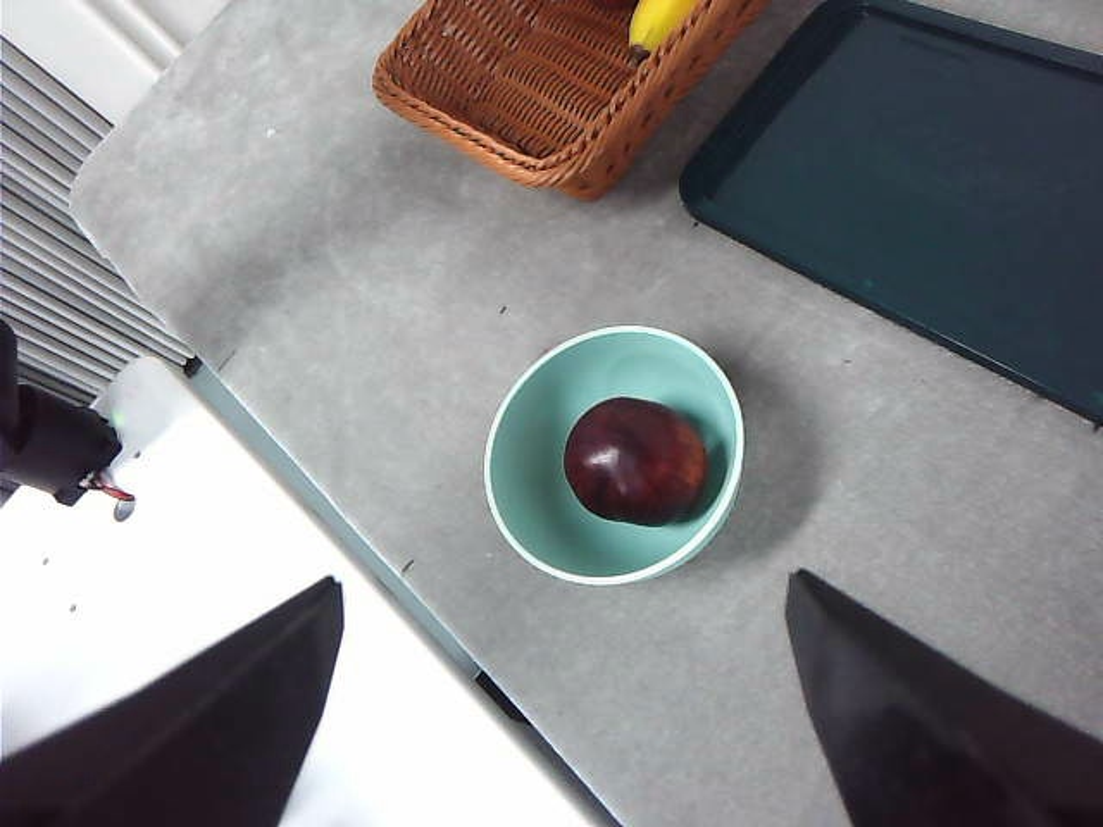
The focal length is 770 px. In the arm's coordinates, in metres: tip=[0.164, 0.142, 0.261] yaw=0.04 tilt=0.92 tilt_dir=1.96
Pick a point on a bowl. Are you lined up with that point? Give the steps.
Bowl: at (519, 448)
Spot straight below the gripper: (801, 735)
Error right in the image ≈ -0.105 m
Error up in the image ≈ 0.123 m
Image right, in the arm's axes = (cos(yaw), sin(yaw)) = (cos(0.04), sin(0.04)) = (0.999, 0.040)
Image up, in the arm's axes = (-sin(yaw), cos(yaw)) = (-0.040, 0.999)
Move = error right · image right + error up · image up = -0.105 · (0.999, 0.040) + 0.123 · (-0.040, 0.999) = (-0.110, 0.119) m
Target = tip + move = (0.164, 0.142) + (-0.110, 0.119) = (0.054, 0.261) m
Distance to move = √((-0.110)² + 0.119²) = 0.162 m
Lined up (within 0.02 m)? 0.162 ≥ 0.02, so no
